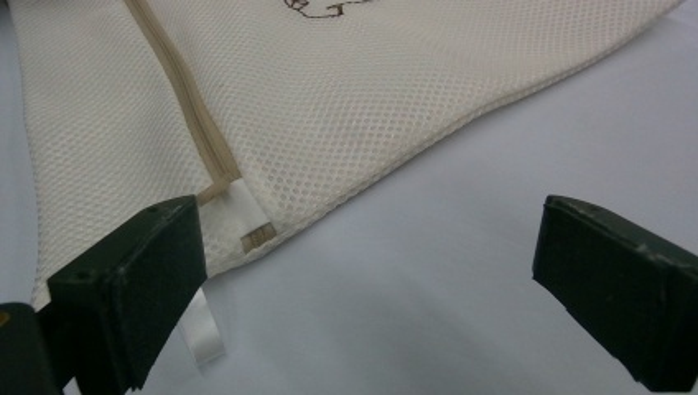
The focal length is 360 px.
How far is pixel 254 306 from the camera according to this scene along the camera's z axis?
0.14 meters

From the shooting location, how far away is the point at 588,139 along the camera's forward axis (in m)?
0.17

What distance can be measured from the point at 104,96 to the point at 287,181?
13.3 centimetres

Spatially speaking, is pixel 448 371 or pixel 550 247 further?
pixel 448 371

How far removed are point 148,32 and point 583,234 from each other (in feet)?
0.88

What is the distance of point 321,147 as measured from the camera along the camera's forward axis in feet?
0.56

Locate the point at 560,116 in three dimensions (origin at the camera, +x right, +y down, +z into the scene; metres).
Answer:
(0.106, -0.040, 0.177)

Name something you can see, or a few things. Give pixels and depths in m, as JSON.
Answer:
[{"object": "short white tag", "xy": [198, 334], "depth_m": 0.130}]

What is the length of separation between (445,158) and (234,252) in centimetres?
10.0

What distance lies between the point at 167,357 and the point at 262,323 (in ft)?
0.12

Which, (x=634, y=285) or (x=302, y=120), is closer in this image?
(x=634, y=285)

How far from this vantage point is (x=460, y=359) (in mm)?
120

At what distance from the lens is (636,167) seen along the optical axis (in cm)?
15.8

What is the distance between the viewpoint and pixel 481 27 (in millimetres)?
219

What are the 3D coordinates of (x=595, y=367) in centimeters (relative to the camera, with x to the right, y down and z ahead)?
(8.1, 5.6, 11.7)

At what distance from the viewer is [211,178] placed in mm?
164

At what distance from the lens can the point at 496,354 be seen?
0.12 metres

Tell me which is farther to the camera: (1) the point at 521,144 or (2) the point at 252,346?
(1) the point at 521,144
